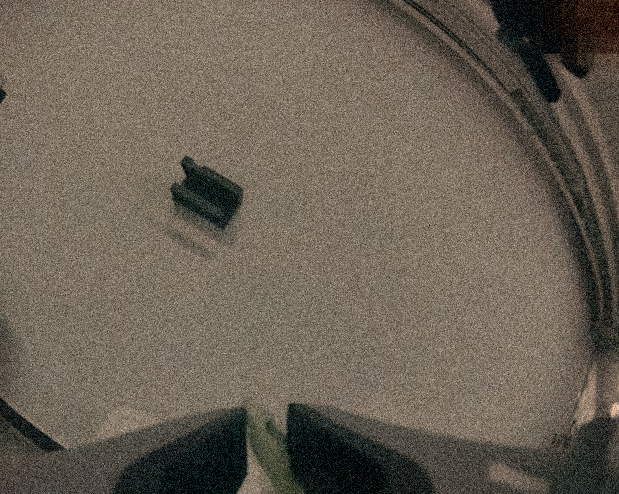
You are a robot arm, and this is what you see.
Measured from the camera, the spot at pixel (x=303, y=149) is 71 centimeters away.
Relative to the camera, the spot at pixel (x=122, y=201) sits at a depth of 52 centimeters.
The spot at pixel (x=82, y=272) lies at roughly 46 centimeters from the camera.
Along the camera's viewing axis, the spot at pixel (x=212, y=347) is 55 centimeters out.
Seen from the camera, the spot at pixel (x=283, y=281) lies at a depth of 64 centimeters.
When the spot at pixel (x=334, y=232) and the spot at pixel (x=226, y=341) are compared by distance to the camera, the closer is the spot at pixel (x=226, y=341).
